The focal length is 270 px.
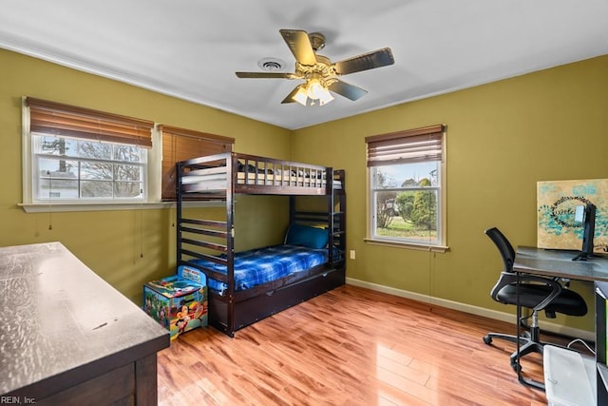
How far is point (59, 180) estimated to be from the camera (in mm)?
2459

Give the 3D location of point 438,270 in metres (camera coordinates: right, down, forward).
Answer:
(1.59, 0.80, 3.20)

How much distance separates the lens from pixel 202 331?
2637 millimetres

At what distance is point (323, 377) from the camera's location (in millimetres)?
1952

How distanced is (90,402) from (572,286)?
349cm

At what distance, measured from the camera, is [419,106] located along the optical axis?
3318mm

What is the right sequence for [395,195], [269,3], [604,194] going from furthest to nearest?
[395,195] → [604,194] → [269,3]

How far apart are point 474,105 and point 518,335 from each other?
2.27 meters

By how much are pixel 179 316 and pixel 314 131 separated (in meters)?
3.21

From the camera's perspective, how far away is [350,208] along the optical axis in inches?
156

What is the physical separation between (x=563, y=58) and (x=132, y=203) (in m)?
4.30

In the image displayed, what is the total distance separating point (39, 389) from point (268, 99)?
3.26 metres

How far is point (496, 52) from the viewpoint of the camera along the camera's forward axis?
2285 millimetres

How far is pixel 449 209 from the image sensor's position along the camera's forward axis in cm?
313

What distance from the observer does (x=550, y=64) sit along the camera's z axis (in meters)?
2.47

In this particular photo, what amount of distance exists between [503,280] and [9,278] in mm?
3053

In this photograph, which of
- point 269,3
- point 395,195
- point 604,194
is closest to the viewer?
point 269,3

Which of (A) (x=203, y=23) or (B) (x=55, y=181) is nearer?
(A) (x=203, y=23)

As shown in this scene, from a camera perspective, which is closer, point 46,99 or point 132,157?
point 46,99

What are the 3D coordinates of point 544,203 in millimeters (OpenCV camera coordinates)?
(2279, 9, 2553)

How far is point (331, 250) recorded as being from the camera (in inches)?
145

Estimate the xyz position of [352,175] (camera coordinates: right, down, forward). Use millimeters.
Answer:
(713, -402, 3934)
